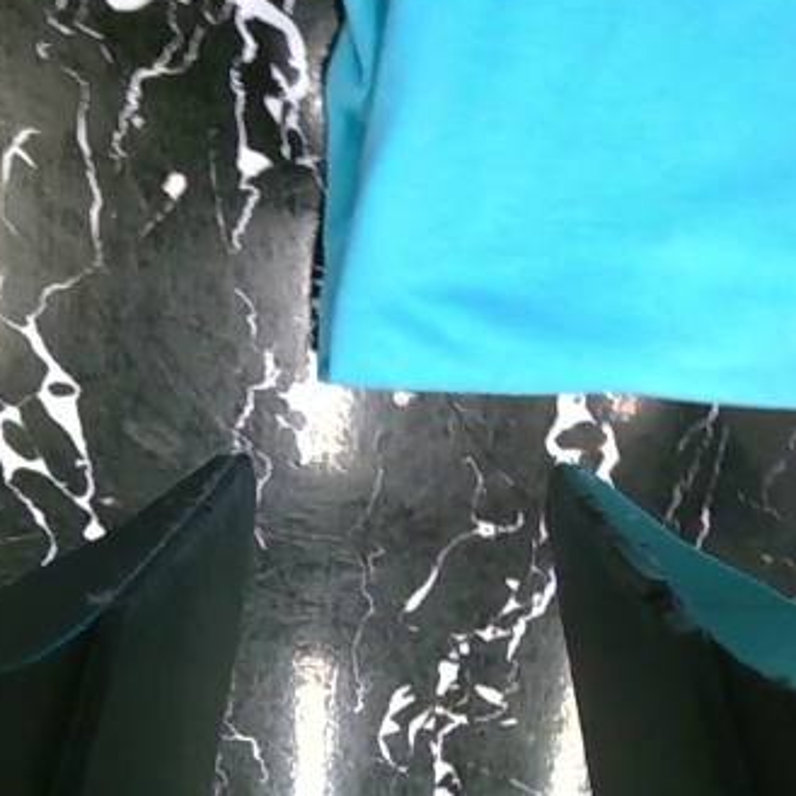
Does the direction the gripper faces take it within 34 millimetres of the turquoise cloth located at (x=717, y=68)? Answer yes or no. Answer: no
Along the line the hand is pointing, how far ahead of the fingertips does the turquoise cloth located at (x=717, y=68) lie? A rough figure will do. Say it as you would aloud. Answer: one hundred thirty-three millimetres
